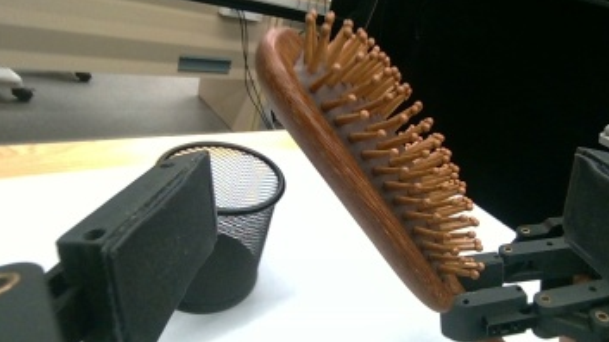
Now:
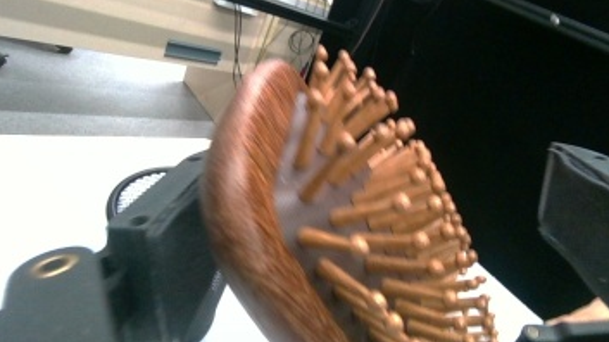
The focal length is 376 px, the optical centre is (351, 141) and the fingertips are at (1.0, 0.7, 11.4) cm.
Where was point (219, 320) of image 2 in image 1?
[261, 279]
